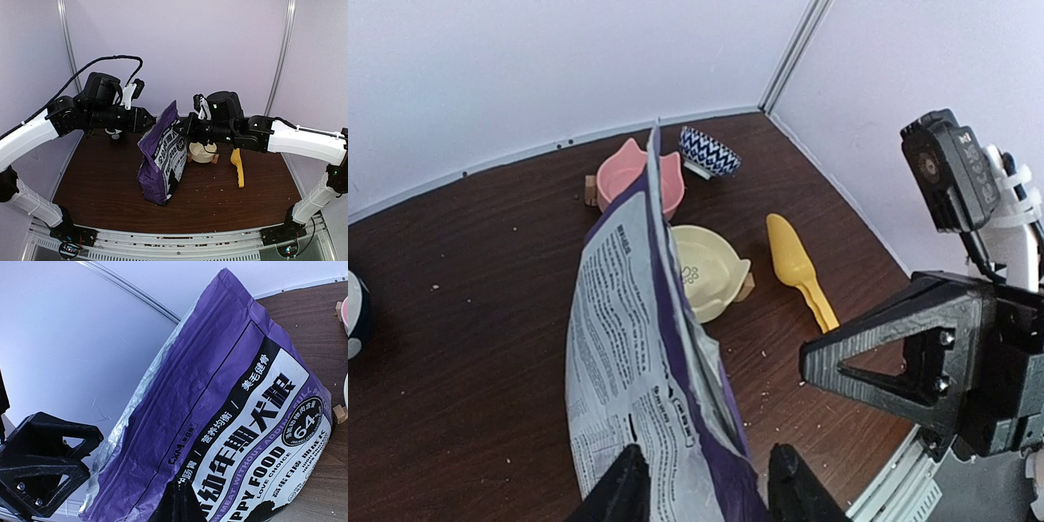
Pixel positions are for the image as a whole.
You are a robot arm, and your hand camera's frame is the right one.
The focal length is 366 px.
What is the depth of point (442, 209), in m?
0.441
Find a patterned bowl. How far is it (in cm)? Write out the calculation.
Pixel: (711, 152)
Opposite edges: (680, 144), (735, 170)
Size in pixels = √((735 - 680)² + (170 - 144)²) = 61 px
Actual size ≈ 9.9 cm
Distance = focal length × actual size / size in pixels = 366 × 9.9 / 61 = 59.4 cm
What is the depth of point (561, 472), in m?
0.330
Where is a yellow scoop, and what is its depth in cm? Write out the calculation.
Pixel: (796, 261)
Opposite edges: (781, 281), (813, 266)
Size in pixels = √((813 - 781)² + (281 - 266)²) = 35 px
Actual size ≈ 5.3 cm
Distance = focal length × actual size / size in pixels = 366 × 5.3 / 35 = 55.4 cm
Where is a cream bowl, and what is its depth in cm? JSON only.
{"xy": [712, 272], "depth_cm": 49.1}
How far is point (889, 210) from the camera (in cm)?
71.2
